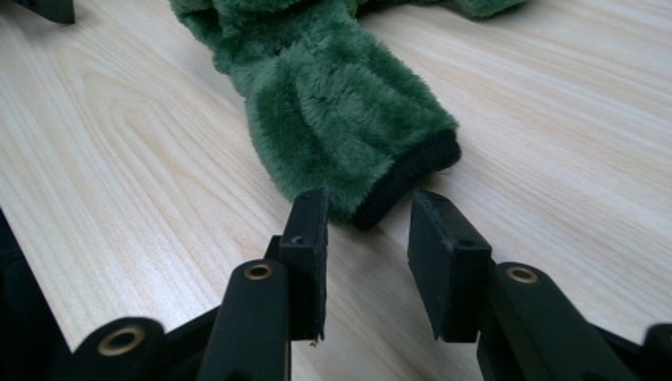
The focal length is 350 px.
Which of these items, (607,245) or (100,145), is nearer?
(607,245)

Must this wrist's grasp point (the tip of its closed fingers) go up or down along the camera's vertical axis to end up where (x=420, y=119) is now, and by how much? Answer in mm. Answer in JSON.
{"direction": "up", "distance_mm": 28}

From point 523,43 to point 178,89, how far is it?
0.174 m

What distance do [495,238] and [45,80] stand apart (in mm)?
259

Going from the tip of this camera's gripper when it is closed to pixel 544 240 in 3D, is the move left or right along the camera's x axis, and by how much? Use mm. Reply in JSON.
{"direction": "right", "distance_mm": 62}

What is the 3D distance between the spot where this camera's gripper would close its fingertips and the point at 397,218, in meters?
0.022

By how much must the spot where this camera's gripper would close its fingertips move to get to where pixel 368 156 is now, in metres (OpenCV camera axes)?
(0.002, -0.018, 0.001)

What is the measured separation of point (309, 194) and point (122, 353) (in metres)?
0.053

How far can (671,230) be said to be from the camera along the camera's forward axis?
4.40 inches

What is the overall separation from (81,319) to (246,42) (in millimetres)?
135

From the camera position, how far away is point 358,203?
117mm

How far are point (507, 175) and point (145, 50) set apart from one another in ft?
0.687

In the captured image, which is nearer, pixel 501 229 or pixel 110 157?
pixel 501 229

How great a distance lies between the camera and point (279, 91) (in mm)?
140

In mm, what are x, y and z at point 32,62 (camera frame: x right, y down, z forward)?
(-192, -81, 217)

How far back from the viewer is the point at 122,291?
0.131 metres

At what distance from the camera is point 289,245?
69mm

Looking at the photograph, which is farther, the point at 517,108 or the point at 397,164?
the point at 517,108

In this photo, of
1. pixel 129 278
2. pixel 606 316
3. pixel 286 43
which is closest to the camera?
pixel 606 316

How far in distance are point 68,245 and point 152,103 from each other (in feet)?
0.258

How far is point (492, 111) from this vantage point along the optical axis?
0.476 ft

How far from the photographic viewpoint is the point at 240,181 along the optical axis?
148 mm

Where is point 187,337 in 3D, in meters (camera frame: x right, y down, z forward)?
(-0.027, 0.027, 0.062)

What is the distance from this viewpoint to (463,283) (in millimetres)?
69

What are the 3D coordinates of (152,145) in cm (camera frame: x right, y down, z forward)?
(-8.8, -2.2, 16.6)

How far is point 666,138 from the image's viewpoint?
5.00 inches

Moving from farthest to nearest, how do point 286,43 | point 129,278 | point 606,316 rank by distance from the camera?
point 286,43
point 129,278
point 606,316
